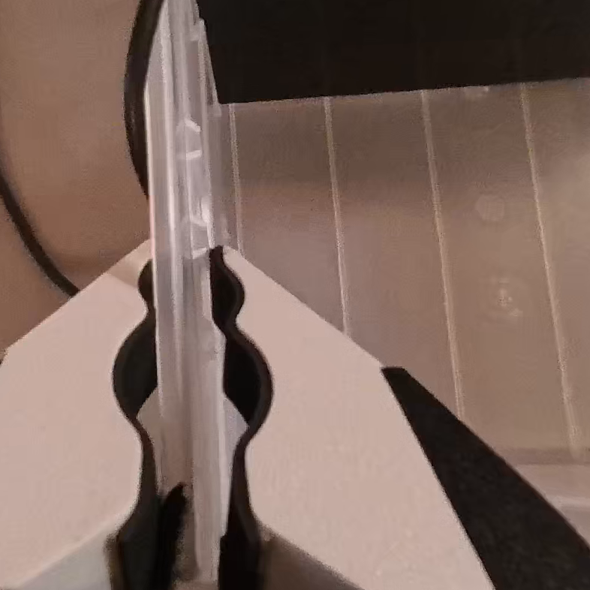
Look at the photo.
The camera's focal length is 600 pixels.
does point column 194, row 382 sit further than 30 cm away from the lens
No
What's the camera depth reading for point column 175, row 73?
13.9 cm
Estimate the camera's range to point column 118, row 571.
6.7 cm
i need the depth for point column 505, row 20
19.4 cm
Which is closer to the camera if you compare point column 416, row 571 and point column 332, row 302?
Point column 416, row 571
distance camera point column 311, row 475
7.8 cm
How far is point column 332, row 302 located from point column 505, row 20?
9.9 cm
